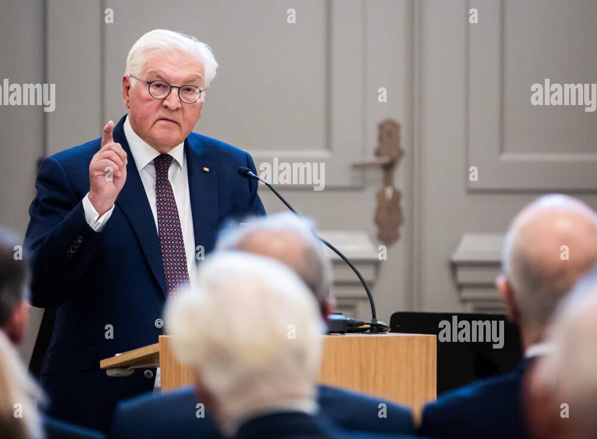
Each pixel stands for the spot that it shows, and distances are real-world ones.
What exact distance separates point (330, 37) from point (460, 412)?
18.4 feet

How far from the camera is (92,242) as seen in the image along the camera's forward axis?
511 centimetres

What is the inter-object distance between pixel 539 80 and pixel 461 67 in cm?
36

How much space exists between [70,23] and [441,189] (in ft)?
6.02

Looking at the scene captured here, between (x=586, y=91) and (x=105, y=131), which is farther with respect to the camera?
(x=586, y=91)

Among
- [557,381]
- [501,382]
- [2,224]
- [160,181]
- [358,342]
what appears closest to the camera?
[557,381]

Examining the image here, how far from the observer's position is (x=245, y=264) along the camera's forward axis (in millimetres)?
2500

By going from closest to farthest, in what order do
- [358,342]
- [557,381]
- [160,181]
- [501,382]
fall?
[557,381] → [501,382] → [358,342] → [160,181]

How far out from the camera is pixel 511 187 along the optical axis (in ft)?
28.0

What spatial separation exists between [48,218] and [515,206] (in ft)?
11.1

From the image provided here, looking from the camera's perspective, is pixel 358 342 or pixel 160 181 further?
pixel 160 181

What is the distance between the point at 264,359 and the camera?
7.77 ft

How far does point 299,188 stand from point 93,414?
3256mm

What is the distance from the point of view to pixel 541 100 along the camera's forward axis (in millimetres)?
8624

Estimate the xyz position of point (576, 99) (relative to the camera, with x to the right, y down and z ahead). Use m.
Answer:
(1.27, -0.55, 8.65)

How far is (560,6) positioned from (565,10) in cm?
3

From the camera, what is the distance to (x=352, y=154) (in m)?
8.56

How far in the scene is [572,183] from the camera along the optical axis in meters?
8.53

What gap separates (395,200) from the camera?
28.0 feet

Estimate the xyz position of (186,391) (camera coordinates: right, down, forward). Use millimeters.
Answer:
(-181, 278, 3057)

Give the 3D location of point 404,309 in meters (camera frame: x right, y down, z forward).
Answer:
(0.47, 0.40, 8.44)

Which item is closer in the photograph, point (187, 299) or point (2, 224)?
point (187, 299)

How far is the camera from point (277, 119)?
28.1ft
